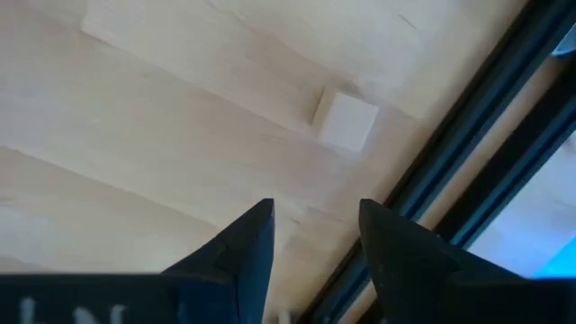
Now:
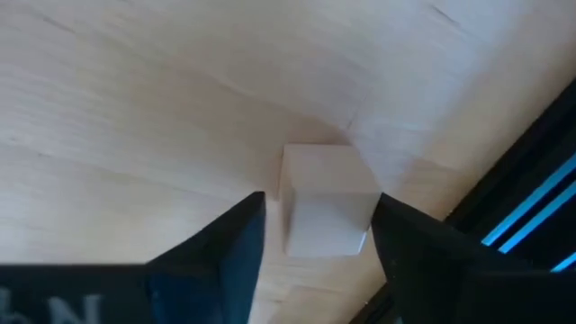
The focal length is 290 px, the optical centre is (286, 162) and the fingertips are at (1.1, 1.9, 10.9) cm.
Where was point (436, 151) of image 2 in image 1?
[404, 102]
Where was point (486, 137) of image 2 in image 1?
[434, 96]
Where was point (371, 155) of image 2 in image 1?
[366, 100]
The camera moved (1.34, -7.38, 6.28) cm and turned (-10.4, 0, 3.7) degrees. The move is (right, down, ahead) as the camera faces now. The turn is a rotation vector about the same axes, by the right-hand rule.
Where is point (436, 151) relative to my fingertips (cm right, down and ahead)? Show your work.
In image 1: (404, 102)
Lens distortion: small
Corrected for the turn = (404, 102) rotated by (10.4, 0, -3.7) degrees = (405, 36)
Disparity in y = 36 - 151 = -115 px
Pixels from centre = 36 - 162 = -126 px
Depth = (focal length × move down - pixels from centre × move ahead) / disparity = (290 × (-7.38) - (-126) × 6.28) / (-115) = (-2140.2 - (-791.28)) / (-115) = -1348.92 / (-115) = 11.7 cm
Right of the camera = (x - centre x) × depth / focal length = (436 - 286) × 11.7 / 290 = 6.1 cm
Down from the camera = (y - centre y) × depth / focal length = (151 - 162) × 11.7 / 290 = -0.4 cm
Offset = (right, down, depth) - fingertips = (6.1, -0.4, 11.7) - (1.1, 1.9, 10.9) = (5.0, -2.3, 0.8) cm
If I closed now, would that point be between the fingertips? no
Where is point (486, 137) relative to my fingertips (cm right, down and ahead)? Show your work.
In image 1: (434, 96)
Lens distortion: small
Corrected for the turn = (434, 96) rotated by (10.4, 0, -3.7) degrees = (437, 27)
Disparity in y = 27 - 137 = -110 px
Pixels from centre = 27 - 162 = -135 px
Depth = (focal length × move down - pixels from centre × move ahead) / disparity = (290 × (-7.38) - (-135) × 6.28) / (-110) = (-2140.2 - (-847.8)) / (-110) = -1292.4 / (-110) = 11.7 cm
Right of the camera = (x - centre x) × depth / focal length = (486 - 286) × 11.7 / 290 = 8.1 cm
Down from the camera = (y - centre y) × depth / focal length = (137 - 162) × 11.7 / 290 = -1.0 cm
Offset = (right, down, depth) - fingertips = (8.1, -1.0, 11.7) - (1.1, 1.9, 10.9) = (7.0, -2.9, 0.8) cm
If I closed now, would that point be between the fingertips? no
